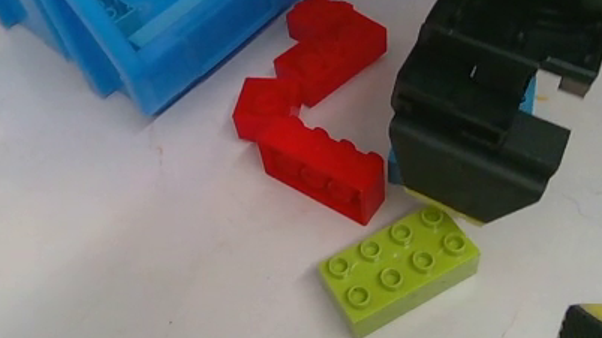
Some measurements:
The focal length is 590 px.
The lime green plastic brick less wide than 2.5 in?
[A] Yes [B] No
[A] Yes
Distance of the lime green plastic brick from the lens?
[A] 10 in [B] 5 in
[A] 10 in
